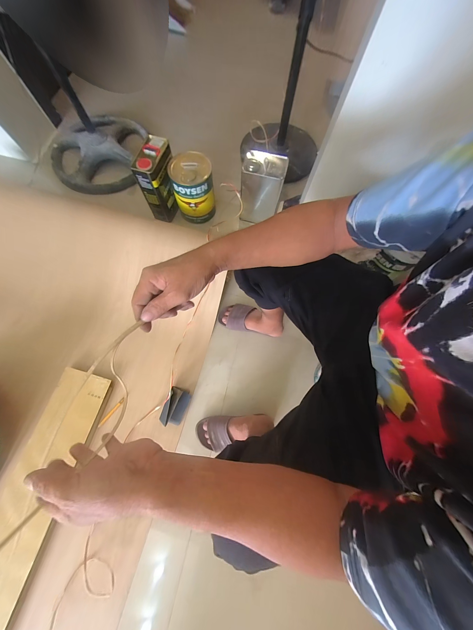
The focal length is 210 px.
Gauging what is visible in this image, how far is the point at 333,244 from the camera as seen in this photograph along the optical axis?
1.088ft

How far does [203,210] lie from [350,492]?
38.24 inches

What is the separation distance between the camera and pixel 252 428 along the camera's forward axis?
0.62m

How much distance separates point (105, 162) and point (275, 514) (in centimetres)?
145.3

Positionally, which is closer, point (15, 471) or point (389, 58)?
point (389, 58)

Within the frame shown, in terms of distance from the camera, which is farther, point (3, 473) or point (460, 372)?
point (3, 473)

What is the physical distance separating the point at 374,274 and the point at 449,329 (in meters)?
0.24

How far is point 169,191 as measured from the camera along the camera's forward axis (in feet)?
3.00

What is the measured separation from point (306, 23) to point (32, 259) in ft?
4.27

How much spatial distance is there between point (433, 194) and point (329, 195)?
0.62 meters

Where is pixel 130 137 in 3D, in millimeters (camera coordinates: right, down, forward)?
(-571, -960, 1144)

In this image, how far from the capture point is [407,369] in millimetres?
275

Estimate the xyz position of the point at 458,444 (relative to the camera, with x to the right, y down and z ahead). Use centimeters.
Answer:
(21.0, 12.3, 20.1)

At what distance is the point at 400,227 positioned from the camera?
25.1cm

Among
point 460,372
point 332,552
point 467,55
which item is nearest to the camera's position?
point 460,372

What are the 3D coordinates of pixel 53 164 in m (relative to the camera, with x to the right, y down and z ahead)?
(-0.941, -0.773, 1.089)

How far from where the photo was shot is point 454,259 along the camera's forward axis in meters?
0.21

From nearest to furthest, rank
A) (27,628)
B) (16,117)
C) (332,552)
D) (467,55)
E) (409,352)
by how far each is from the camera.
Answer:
(332,552) < (409,352) < (467,55) < (27,628) < (16,117)

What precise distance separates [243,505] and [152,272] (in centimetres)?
27.7

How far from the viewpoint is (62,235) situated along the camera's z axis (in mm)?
839

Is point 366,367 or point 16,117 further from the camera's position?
point 16,117

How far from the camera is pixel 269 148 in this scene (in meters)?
1.09

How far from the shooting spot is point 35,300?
0.88 meters
